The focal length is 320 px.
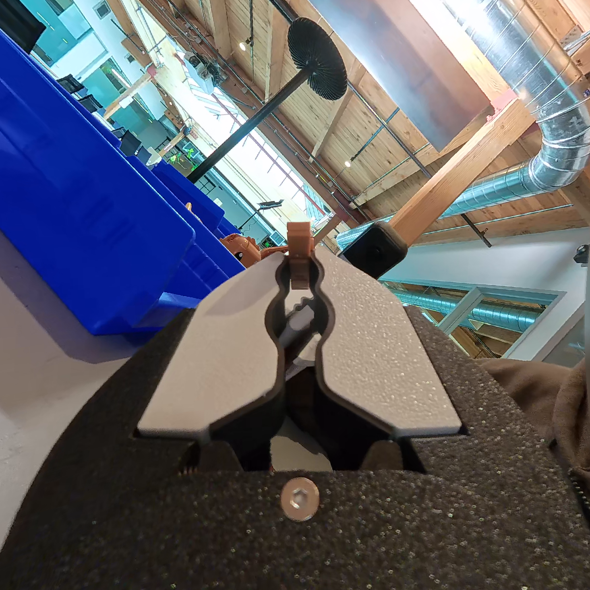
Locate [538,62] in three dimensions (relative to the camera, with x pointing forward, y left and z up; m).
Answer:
(1.539, -1.229, 1.174)

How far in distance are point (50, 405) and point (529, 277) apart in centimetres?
336.9

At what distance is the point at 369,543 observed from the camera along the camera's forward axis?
0.047m

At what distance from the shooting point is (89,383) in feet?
0.632

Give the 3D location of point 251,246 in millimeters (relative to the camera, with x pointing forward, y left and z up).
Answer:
(529, 69, 82)

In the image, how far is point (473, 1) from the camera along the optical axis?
1.519 m

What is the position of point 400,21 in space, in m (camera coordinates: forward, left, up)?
(2.015, -0.698, 1.799)

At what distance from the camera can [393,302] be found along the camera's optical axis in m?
0.097

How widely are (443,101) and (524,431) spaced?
262.2 cm

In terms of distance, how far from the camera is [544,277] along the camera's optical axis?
102.43 inches

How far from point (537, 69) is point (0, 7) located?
339.5 centimetres

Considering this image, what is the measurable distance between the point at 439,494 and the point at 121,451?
0.056 meters

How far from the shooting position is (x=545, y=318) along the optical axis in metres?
2.295

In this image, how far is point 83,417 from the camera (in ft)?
0.223

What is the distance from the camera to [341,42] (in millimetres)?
3420

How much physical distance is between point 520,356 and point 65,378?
268.5cm

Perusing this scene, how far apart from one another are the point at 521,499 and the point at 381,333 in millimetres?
42

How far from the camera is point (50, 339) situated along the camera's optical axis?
195mm
